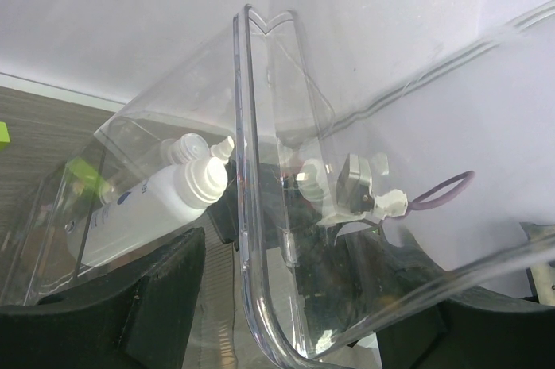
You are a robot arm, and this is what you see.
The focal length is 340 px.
Q1. Which image half, right or left, should the arm drop a lid in so it is on the other side from the white bottle at pixel <167, 201>?
A1. right

Q2. If the photo were rotated a quarter turn counterclockwise, would the white bottle at pixel <167, 201> end up nearer the bottom or top?
A2. bottom

